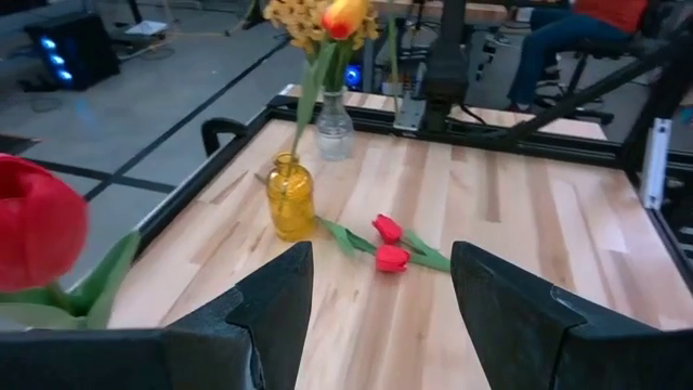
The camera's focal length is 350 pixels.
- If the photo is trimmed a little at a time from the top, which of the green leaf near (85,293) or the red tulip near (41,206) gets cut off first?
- The red tulip.
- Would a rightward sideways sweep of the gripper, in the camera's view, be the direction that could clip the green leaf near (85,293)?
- No.
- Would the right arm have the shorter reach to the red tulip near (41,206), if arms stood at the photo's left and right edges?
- No.
